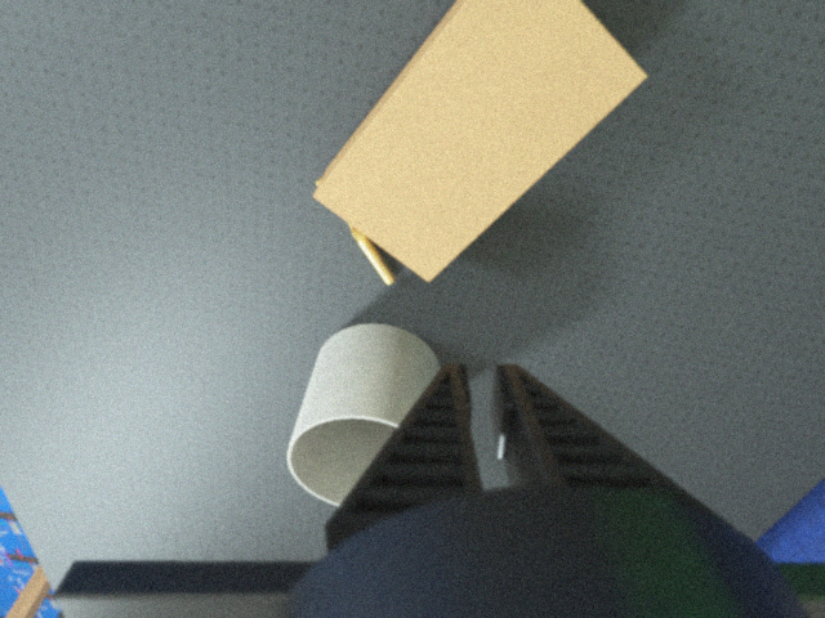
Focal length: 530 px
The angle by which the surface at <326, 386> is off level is 89°.
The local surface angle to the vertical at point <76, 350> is 90°.
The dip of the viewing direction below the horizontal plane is 53°.
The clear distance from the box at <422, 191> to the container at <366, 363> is 8.3 cm.
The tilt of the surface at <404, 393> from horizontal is 90°.
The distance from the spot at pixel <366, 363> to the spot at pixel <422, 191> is 14.9 cm.
